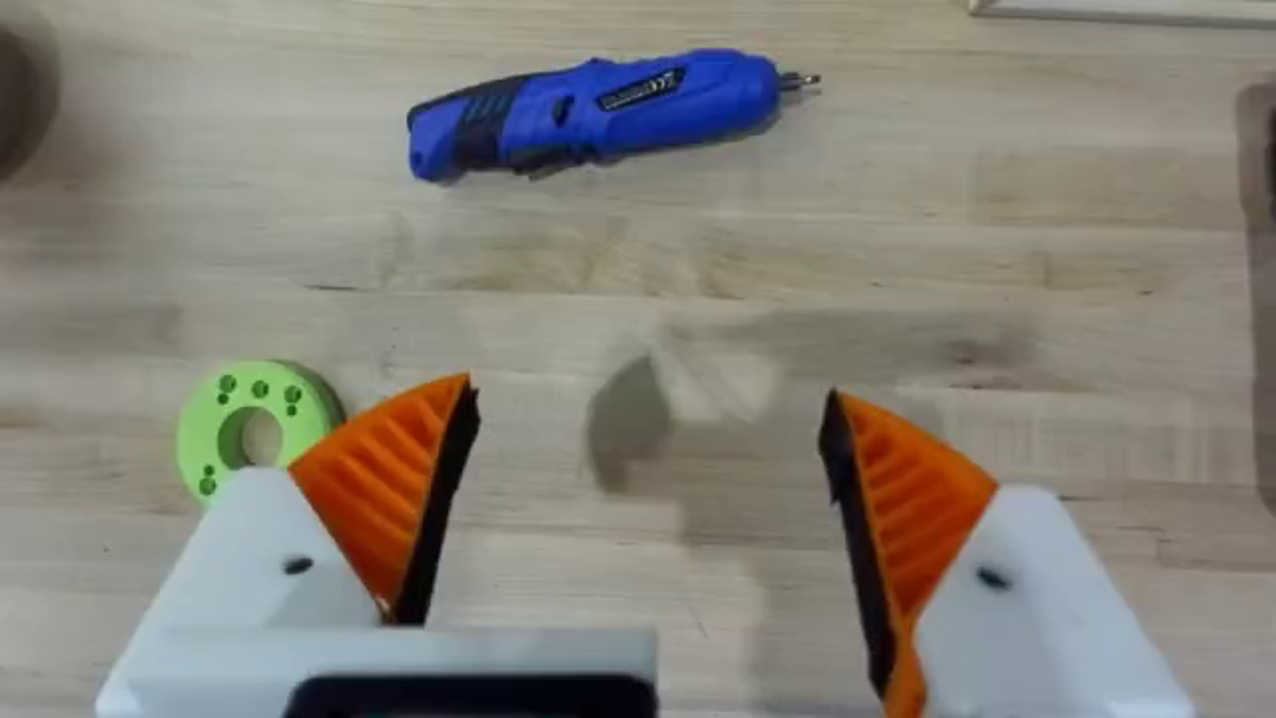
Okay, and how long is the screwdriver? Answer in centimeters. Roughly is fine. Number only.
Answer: 22
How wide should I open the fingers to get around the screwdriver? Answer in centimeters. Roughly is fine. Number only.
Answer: 5
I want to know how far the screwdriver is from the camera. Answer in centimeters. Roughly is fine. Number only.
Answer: 39
